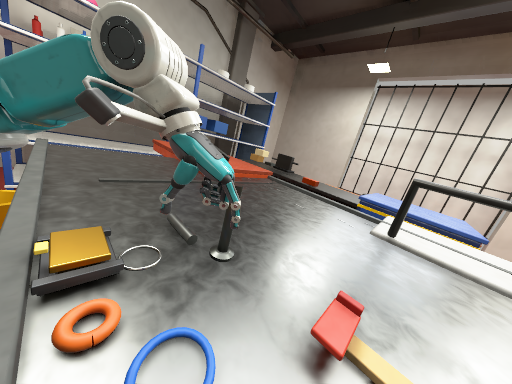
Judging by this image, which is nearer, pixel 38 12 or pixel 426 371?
pixel 426 371

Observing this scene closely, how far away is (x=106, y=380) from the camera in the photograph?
0.246 meters

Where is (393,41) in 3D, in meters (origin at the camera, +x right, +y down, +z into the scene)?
(3.259, -3.567, 4.273)

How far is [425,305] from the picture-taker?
22.57 inches

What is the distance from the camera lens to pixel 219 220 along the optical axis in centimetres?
77.7

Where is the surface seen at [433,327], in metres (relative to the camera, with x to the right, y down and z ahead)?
(0.483, 0.369, 0.491)

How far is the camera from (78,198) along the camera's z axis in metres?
0.665

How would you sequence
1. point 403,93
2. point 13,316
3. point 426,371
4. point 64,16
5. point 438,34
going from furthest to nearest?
point 403,93
point 438,34
point 64,16
point 426,371
point 13,316

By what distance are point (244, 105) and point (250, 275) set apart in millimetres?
5573

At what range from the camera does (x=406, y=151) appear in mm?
4612

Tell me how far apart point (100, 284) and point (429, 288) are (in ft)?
3.386

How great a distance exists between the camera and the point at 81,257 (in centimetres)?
36.2

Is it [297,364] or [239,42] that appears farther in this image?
[239,42]

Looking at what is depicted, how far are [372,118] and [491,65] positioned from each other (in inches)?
81.62

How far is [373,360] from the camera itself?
34.5 cm

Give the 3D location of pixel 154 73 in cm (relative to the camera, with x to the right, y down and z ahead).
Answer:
(-8.5, -9.9, 15.1)

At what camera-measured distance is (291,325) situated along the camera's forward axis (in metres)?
0.392

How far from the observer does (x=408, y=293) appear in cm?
61.2

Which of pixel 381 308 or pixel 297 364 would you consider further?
pixel 381 308

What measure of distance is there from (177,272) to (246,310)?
194 mm

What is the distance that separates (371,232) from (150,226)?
3.838ft

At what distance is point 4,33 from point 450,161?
294.38 inches

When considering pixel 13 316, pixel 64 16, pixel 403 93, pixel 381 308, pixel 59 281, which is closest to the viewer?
pixel 13 316
